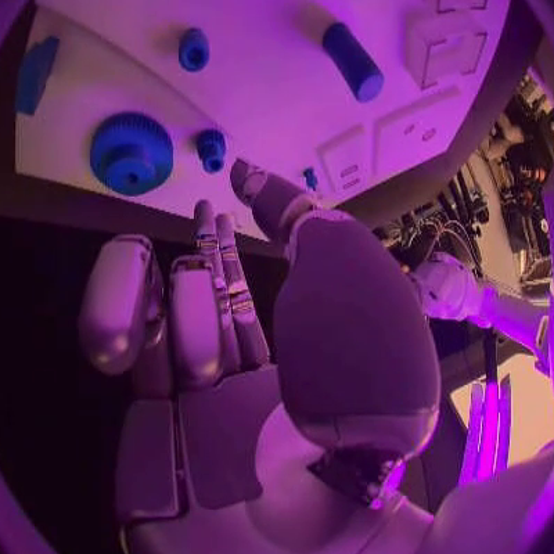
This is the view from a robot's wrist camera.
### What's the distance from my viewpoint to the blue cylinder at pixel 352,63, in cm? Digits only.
5.9

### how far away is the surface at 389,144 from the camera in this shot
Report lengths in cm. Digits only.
17.6

